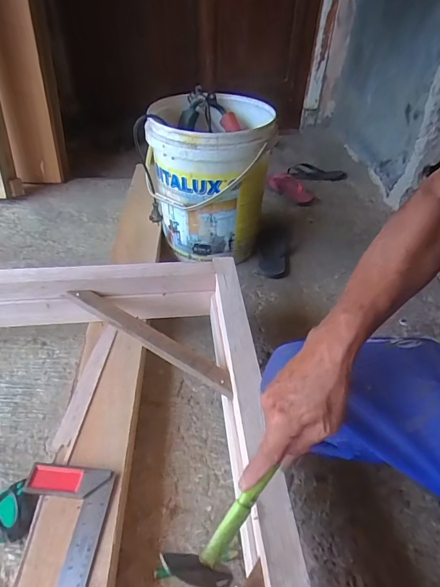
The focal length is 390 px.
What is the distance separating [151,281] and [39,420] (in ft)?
1.069

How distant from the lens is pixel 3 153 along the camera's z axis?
1.190m

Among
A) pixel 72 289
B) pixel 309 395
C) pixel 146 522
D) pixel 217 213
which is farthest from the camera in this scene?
pixel 217 213

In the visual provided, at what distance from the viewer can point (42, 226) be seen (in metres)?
1.151

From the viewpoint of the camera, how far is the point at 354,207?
1.312 meters

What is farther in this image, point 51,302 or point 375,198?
point 375,198

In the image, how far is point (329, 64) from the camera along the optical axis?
1.723 meters

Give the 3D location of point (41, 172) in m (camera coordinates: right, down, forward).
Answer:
(-0.640, -0.434, 1.383)

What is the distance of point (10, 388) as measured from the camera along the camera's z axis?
74.7 centimetres

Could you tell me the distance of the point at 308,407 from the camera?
36.0 cm

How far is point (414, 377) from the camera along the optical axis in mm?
462

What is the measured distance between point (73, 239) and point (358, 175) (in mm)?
1070

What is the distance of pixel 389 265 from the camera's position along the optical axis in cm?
39.5

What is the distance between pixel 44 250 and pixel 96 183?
0.423 metres

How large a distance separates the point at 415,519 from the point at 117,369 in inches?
21.84

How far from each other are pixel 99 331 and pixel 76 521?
0.346 metres

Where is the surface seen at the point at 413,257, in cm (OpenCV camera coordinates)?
(19.7, -3.7, 39.2)

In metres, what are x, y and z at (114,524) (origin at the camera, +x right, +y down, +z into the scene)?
(-0.146, 0.320, 0.534)

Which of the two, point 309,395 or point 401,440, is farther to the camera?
point 401,440

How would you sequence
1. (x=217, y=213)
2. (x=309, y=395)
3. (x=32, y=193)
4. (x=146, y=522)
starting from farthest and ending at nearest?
(x=32, y=193) > (x=217, y=213) > (x=146, y=522) > (x=309, y=395)

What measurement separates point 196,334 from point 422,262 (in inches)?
21.23

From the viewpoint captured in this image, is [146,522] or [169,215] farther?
[169,215]

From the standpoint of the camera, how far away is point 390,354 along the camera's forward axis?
0.492 m
